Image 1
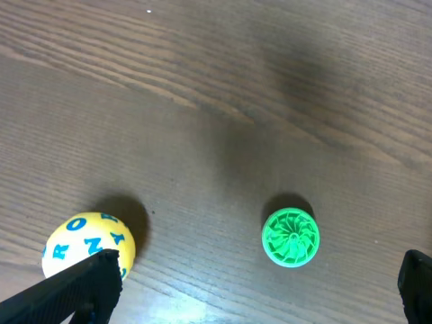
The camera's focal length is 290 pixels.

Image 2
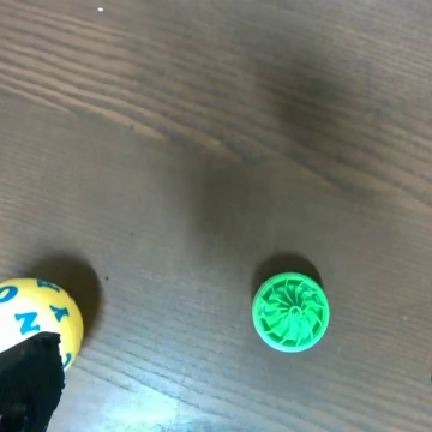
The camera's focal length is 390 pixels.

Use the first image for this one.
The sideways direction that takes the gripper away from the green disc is left.
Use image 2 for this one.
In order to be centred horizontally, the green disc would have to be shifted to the left.
